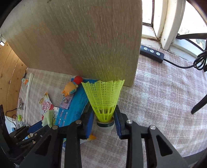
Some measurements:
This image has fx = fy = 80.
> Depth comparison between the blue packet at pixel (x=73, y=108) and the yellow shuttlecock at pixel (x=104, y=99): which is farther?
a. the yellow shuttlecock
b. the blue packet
b
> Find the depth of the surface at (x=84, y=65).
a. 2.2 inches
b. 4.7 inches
b
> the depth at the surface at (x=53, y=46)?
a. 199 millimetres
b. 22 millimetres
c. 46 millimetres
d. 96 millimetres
d
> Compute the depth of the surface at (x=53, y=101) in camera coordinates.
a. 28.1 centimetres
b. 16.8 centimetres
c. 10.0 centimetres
b
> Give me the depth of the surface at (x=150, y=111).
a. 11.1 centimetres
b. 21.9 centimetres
a
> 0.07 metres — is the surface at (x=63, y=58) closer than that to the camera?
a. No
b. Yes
a
